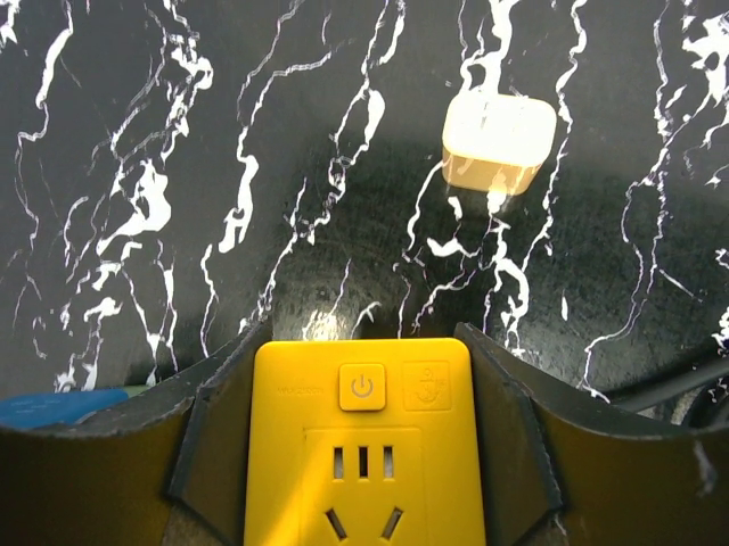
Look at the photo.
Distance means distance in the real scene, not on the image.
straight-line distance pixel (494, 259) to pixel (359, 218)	69 mm
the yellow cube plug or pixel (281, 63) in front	the yellow cube plug
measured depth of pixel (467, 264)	214 mm
